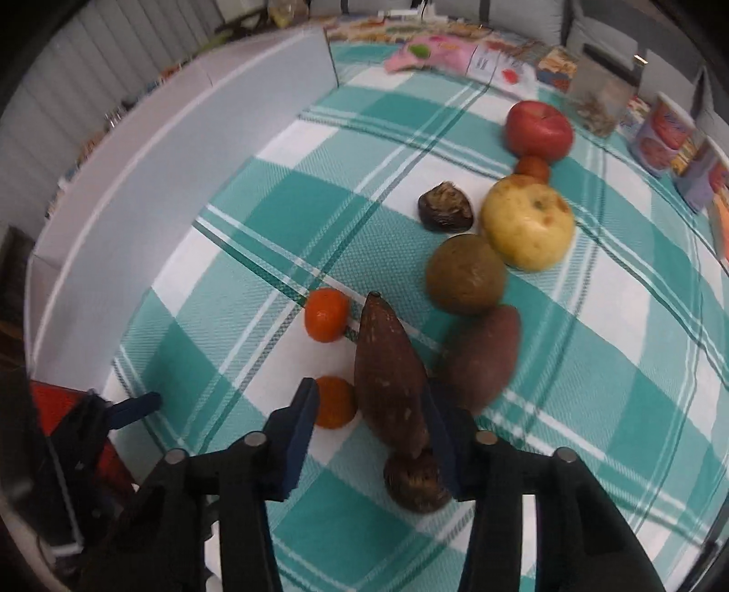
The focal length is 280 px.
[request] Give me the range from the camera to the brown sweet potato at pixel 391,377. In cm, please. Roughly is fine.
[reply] roughly 13cm
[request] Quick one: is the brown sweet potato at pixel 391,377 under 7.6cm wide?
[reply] yes
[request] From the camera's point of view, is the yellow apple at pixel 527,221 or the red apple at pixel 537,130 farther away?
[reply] the red apple
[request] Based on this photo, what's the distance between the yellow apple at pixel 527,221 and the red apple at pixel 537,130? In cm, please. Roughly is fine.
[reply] roughly 12cm
